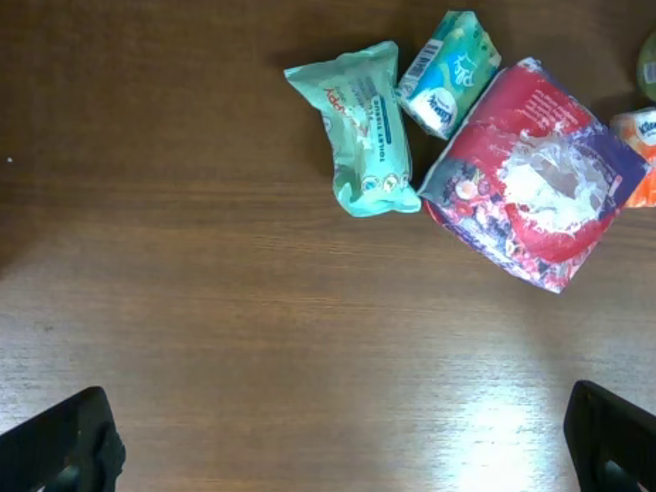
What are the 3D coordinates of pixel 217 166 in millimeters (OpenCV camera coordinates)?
(-84, -60, 352)

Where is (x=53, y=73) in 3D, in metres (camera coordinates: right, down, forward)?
(-0.194, -0.122, 0.329)

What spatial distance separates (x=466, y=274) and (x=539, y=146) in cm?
12.3

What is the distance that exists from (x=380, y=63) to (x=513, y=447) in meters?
0.360

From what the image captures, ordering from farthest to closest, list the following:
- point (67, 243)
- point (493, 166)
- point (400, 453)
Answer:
point (400, 453)
point (67, 243)
point (493, 166)

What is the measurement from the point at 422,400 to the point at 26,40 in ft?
1.358

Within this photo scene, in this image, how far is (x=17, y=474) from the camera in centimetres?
6.9

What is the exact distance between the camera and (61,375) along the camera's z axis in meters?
0.366

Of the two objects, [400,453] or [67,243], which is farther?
[400,453]

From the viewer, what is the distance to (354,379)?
15.52 inches

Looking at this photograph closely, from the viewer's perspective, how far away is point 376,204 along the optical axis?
0.325 m

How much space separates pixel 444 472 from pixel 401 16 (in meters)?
0.395

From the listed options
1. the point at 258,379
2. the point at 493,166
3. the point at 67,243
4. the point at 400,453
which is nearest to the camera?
the point at 493,166

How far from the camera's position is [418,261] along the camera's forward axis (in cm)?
38.2

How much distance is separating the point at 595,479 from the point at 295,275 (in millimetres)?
300

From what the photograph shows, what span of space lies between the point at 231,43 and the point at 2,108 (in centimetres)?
16.8

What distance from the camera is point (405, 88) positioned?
0.321 metres

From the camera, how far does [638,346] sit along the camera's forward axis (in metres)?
0.419

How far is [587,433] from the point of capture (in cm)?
8.7

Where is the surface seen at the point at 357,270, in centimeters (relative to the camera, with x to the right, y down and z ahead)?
(2.5, 2.0, 37.8)

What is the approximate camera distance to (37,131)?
1.097 feet

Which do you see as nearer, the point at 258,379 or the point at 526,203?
the point at 526,203

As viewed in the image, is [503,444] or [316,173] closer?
[316,173]
